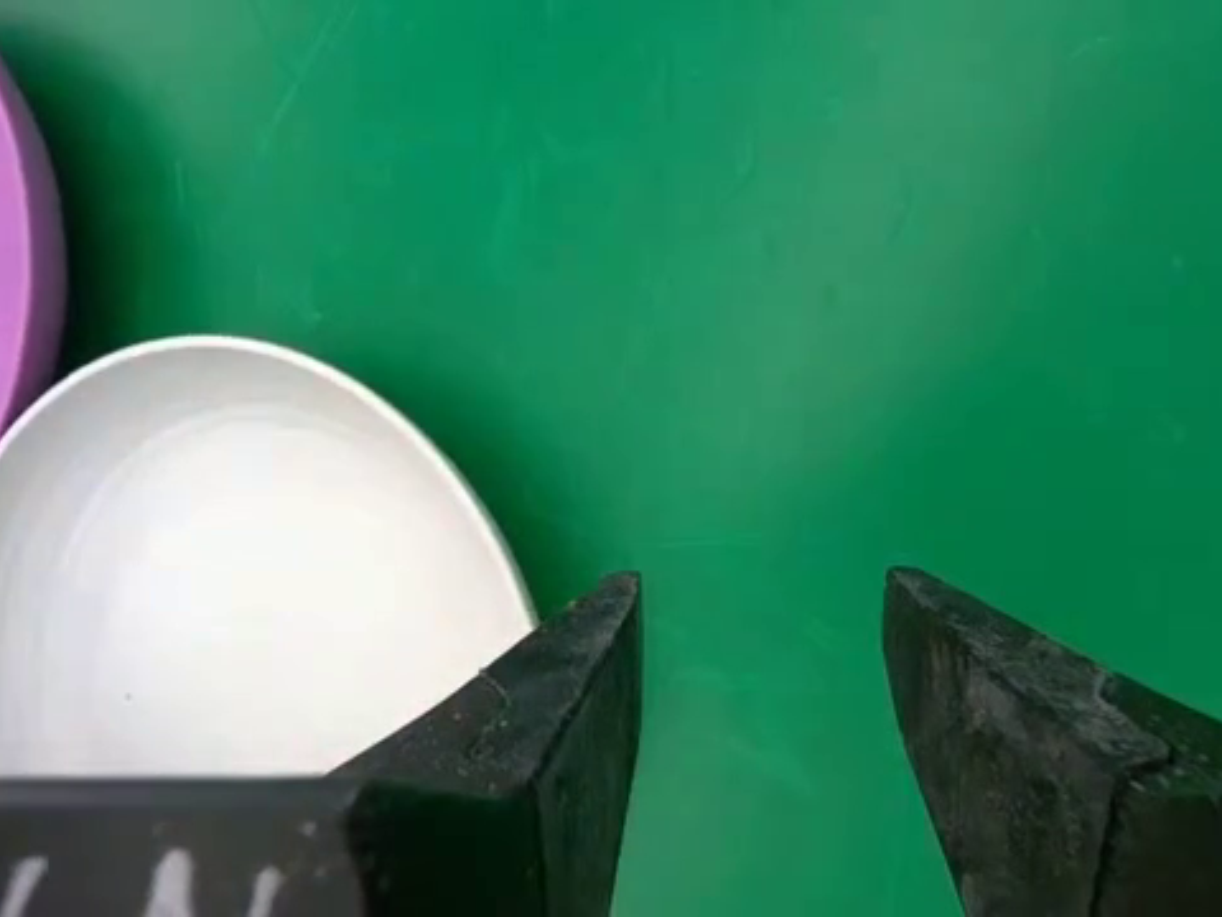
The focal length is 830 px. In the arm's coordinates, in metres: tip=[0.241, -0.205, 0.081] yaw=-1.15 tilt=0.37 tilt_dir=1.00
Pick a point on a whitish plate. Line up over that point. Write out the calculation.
Whitish plate: at (199, 587)
Spot straight below the gripper: (810, 532)
Offset right in the picture ≈ -0.171 m
Offset up in the picture ≈ -0.019 m
Picture right, in the arm's axes = (cos(yaw), sin(yaw)) = (cos(-1.15), sin(-1.15)) = (0.408, -0.913)
Picture up, in the arm's axes = (-sin(yaw), cos(yaw)) = (0.913, 0.408)
Move = offset right × picture right + offset up × picture up = -0.171 × (0.408, -0.913) + (-0.019) × (0.913, 0.408) = (-0.087, 0.148) m
Goal = tip + move = (0.241, -0.205) + (-0.087, 0.148) = (0.154, -0.057) m
Distance to move = √((-0.087)² + 0.148²) = 0.172 m
Lined up before the move (within 0.02 m)? 0.172 ≥ 0.02, so no
